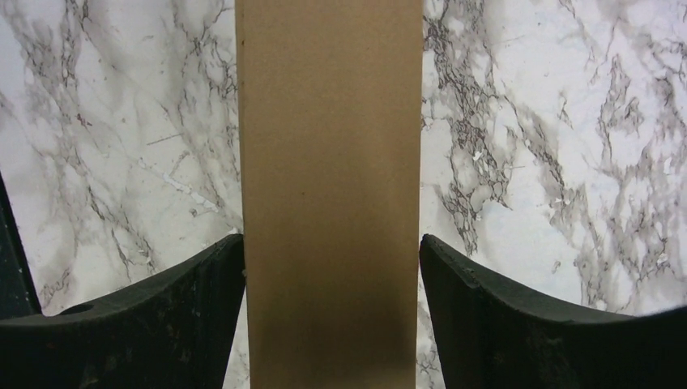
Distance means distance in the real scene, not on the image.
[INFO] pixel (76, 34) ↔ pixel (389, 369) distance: 34.3 cm
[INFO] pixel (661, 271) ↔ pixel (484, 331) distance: 36.6 cm
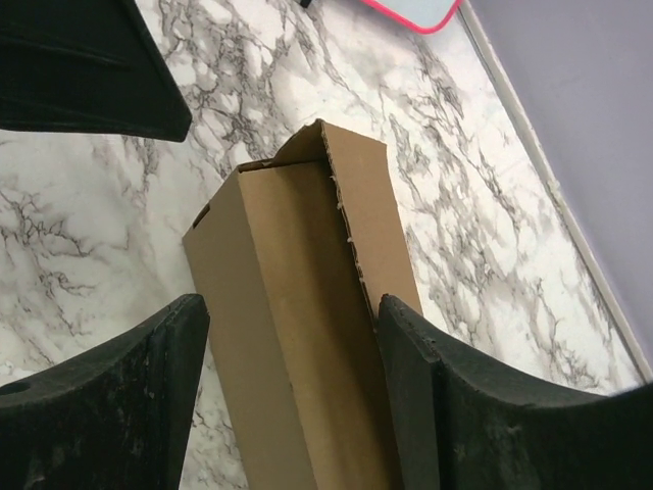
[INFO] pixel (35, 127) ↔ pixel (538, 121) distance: 56.4 cm
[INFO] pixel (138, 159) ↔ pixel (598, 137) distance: 49.3 cm
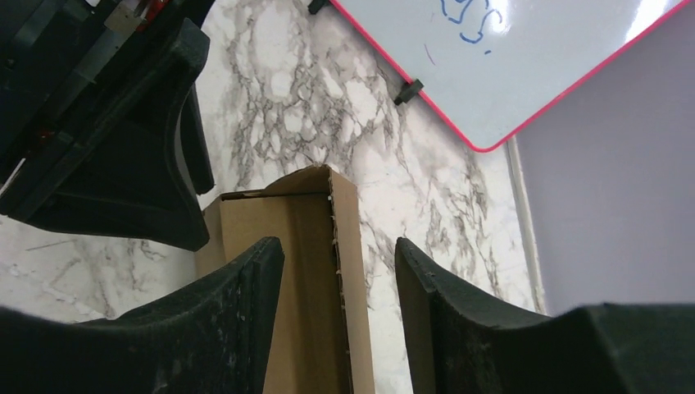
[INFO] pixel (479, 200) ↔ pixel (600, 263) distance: 18.4 cm
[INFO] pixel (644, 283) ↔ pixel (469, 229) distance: 22.3 cm
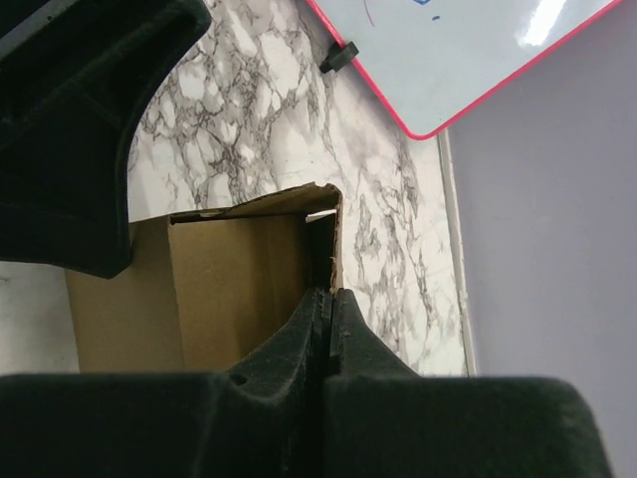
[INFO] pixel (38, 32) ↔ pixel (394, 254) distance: 44.1 cm
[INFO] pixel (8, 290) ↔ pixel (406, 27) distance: 39.4 cm
